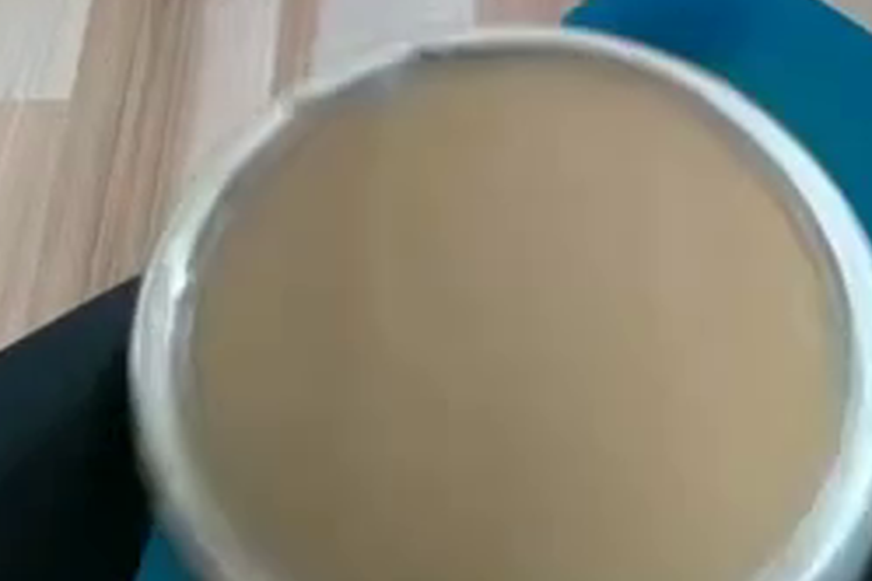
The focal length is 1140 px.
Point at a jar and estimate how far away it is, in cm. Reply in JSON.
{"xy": [520, 344], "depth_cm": 8.5}
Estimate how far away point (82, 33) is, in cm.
25.7
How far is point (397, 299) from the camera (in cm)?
8.8
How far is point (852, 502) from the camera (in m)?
0.075
